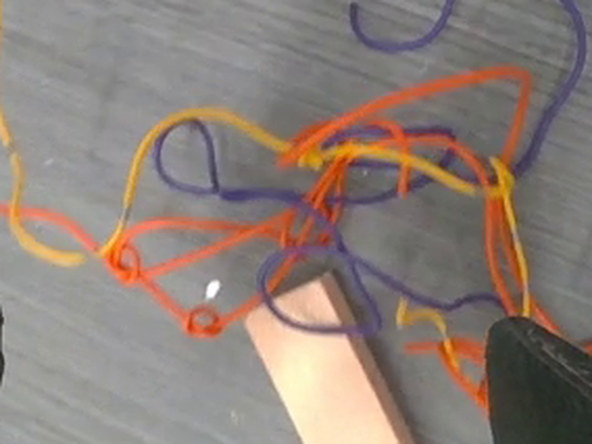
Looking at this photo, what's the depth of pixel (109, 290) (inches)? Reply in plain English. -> Looking through the camera, pixel (109, 290) is about 10.4 inches away.
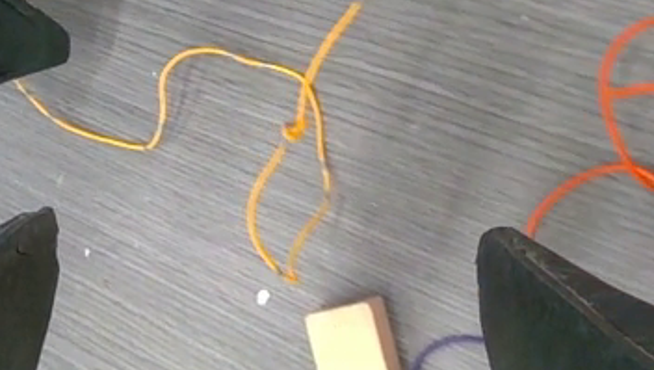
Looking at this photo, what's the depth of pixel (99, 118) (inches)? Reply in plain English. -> Looking through the camera, pixel (99, 118) is about 12.7 inches away.
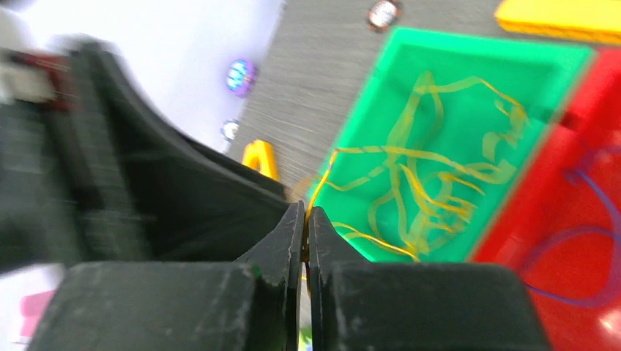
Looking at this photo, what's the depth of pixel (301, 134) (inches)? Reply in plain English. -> Looking through the camera, pixel (301, 134) is about 15.6 inches away.
